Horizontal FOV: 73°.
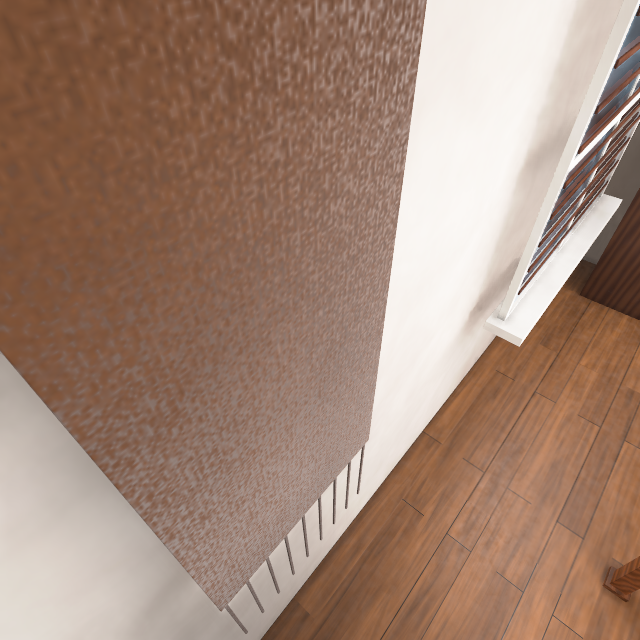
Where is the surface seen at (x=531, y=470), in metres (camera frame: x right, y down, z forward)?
(1.152, 0.820, 2.358)

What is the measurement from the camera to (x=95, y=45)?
0.246 m

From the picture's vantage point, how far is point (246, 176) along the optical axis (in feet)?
1.243

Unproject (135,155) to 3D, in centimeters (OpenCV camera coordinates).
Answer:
(-12.5, -11.2, 29.3)

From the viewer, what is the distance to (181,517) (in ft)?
1.870

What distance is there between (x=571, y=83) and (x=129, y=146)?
1.755 m

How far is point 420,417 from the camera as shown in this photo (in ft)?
7.520

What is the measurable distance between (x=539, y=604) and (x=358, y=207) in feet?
7.157

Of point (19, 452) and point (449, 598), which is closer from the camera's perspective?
point (19, 452)

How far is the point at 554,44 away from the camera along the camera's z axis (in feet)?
3.978

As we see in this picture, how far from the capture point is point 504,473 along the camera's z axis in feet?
7.706

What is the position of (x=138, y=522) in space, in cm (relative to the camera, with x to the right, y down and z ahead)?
(-31.2, 34.8, 74.4)

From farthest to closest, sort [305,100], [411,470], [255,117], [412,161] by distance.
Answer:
1. [411,470]
2. [412,161]
3. [305,100]
4. [255,117]

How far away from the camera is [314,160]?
0.439m

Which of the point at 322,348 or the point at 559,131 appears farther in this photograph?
the point at 559,131

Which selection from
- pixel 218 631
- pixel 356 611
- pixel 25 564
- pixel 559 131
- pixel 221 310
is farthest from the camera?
pixel 356 611

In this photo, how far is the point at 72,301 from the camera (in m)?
0.308

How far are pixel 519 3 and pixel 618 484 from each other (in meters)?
2.370

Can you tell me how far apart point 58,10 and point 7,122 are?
64 millimetres

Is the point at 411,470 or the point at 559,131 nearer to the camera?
the point at 559,131

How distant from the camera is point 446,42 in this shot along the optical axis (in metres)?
0.782

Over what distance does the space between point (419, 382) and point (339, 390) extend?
3.843 ft

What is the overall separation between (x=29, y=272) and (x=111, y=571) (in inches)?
27.10
